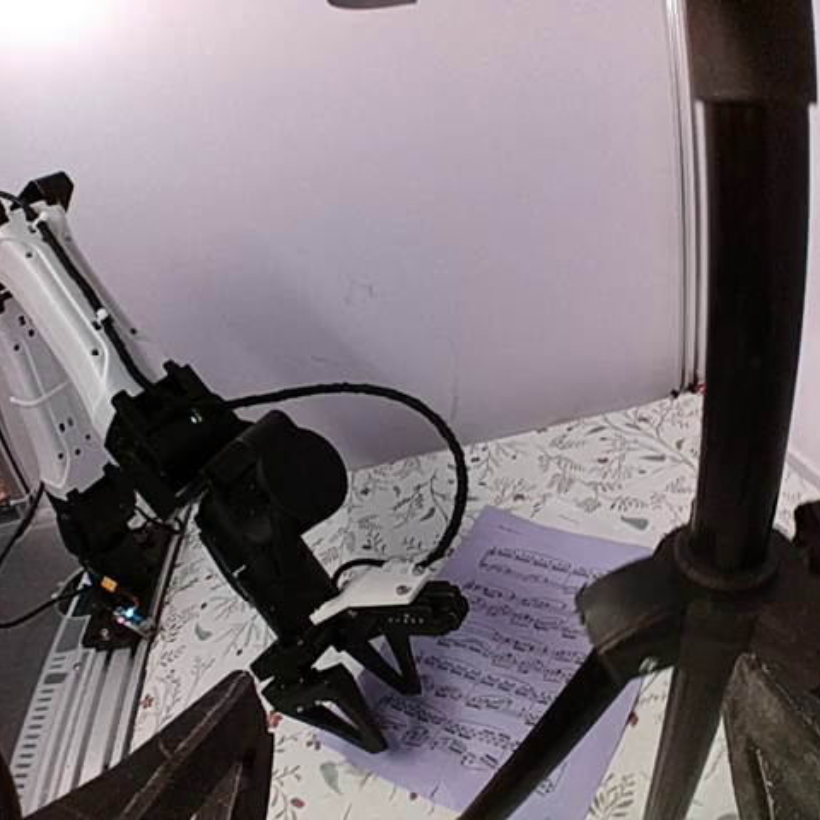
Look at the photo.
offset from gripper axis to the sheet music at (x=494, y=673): Right 0.003 meters and down 0.282 meters.
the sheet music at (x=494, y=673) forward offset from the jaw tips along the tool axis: 0.232 meters.
